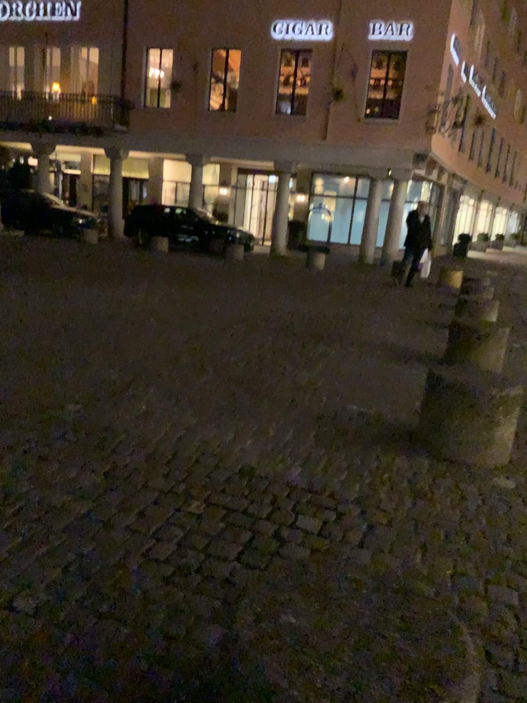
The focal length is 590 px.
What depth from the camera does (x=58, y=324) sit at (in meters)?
4.78

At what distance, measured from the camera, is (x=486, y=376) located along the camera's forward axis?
3.03 meters

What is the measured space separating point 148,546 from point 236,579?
75cm

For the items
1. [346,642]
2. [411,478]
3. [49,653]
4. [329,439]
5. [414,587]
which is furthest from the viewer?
[329,439]

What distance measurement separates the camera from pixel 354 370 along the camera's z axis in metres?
4.50

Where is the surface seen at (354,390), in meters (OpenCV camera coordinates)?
(0.63, 0.32, 4.05)

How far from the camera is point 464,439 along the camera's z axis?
9.96 feet

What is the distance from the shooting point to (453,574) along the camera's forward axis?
1.98 m

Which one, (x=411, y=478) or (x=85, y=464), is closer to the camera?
(x=85, y=464)

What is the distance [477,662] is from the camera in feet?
3.65

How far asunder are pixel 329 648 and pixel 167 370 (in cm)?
306

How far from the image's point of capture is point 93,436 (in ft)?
9.27

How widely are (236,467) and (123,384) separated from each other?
47.9 inches

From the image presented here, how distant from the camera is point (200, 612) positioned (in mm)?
1677

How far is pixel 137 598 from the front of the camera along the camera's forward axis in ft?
5.69

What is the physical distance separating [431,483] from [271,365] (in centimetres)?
191

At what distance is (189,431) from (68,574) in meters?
1.25

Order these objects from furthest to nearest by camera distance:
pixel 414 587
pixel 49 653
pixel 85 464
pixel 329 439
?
pixel 329 439
pixel 85 464
pixel 49 653
pixel 414 587

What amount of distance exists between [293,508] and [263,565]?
0.93 metres

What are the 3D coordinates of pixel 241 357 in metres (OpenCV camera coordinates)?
(-0.16, 0.10, 4.62)

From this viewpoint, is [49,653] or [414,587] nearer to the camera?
[414,587]

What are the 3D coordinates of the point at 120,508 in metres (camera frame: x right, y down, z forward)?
(-0.54, 0.63, 2.23)

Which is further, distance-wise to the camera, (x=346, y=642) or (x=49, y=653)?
(x=49, y=653)
